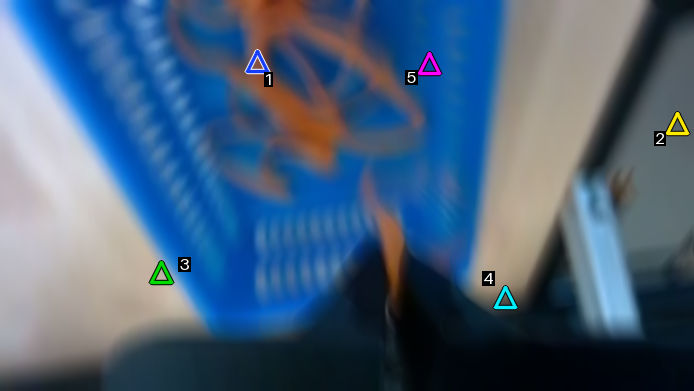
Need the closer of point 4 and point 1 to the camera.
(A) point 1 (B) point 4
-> A
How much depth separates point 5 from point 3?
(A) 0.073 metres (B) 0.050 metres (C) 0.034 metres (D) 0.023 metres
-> A
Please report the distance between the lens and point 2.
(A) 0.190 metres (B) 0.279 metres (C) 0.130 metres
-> A
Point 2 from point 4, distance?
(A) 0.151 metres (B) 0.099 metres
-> A
